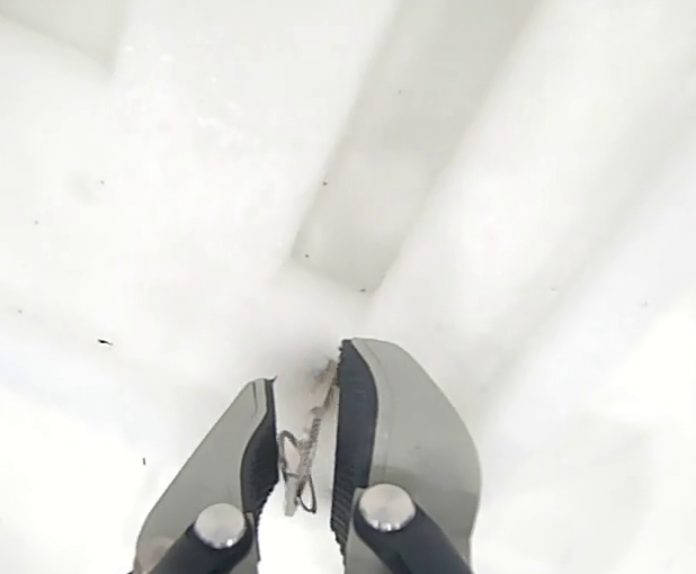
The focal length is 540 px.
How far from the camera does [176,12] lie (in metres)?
0.121

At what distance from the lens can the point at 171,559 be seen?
0.235ft

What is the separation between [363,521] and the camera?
75 millimetres

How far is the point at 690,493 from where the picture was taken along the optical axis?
0.171 meters

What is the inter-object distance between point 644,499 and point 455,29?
155 mm

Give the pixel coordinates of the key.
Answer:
[302, 467]

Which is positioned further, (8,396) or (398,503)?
(8,396)

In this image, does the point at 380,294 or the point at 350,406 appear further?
the point at 380,294

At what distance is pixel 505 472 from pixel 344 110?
0.123 metres

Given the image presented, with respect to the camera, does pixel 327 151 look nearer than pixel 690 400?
Yes

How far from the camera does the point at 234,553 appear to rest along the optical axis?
2.90 inches

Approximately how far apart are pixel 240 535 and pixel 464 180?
89 millimetres

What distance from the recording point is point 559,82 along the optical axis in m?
0.118

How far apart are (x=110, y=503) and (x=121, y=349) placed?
87 millimetres

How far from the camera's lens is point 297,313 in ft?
0.460

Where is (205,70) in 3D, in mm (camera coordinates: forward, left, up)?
(124, 32, 46)

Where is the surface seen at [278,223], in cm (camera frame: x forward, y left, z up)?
(13.3, 1.8, 1.4)

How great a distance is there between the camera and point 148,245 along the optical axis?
5.35 inches
